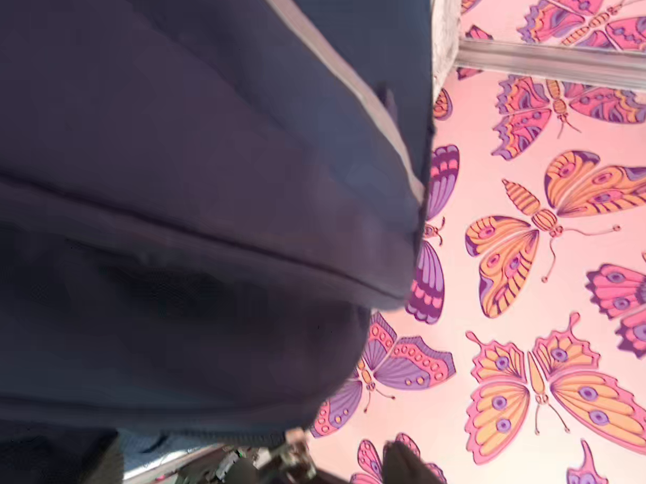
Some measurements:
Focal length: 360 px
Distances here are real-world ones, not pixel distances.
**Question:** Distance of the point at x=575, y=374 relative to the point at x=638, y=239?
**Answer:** My estimate is 216 millimetres.

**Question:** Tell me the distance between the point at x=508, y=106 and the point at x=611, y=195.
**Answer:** About 219 millimetres.

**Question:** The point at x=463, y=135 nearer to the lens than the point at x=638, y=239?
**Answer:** Nope

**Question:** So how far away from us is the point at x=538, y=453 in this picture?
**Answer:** It's about 615 millimetres away.

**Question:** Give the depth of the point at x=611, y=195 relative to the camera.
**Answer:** I'd estimate 676 millimetres.

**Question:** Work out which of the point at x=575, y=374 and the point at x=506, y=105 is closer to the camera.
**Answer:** Pretty sure it's the point at x=575, y=374.

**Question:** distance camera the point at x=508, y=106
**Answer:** Roughly 759 millimetres.

